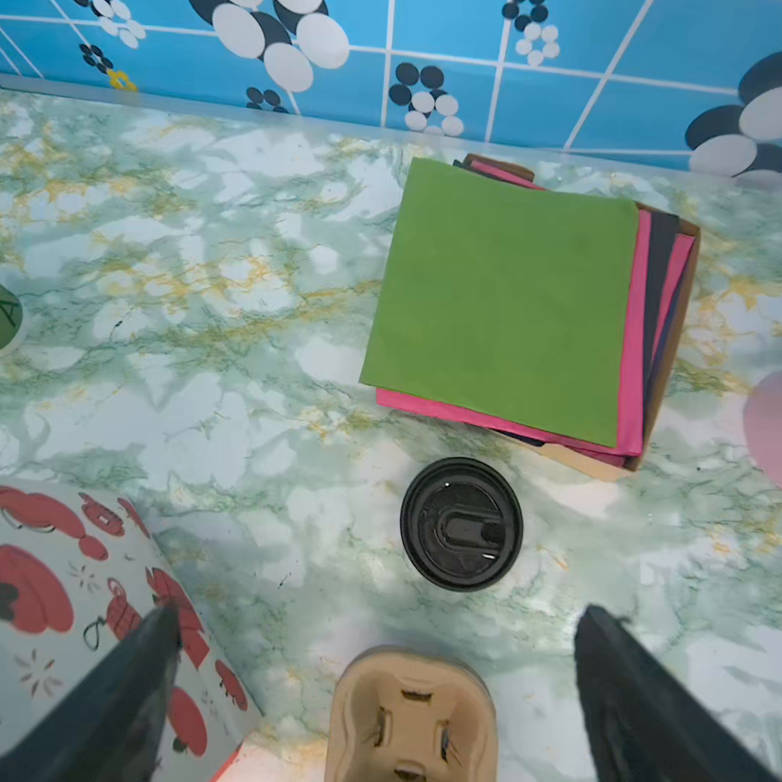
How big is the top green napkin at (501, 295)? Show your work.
Physical size: about 19.4 cm
Edge pixels: (386, 269), (624, 324)
Size in the image = sqrt((624 - 386)^2 + (324 - 269)^2) = 244 px
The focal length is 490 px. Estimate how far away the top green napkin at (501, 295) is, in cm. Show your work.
Depth = focal length * physical size / size in the image = 490 * 19.4 / 244 = 39.0 cm
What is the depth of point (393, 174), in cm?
51.8
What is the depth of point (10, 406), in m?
0.47
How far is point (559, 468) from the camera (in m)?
0.41
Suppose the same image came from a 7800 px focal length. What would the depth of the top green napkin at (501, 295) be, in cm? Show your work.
Depth = focal length * physical size / size in the image = 7800 * 19.4 / 244 = 620.2 cm
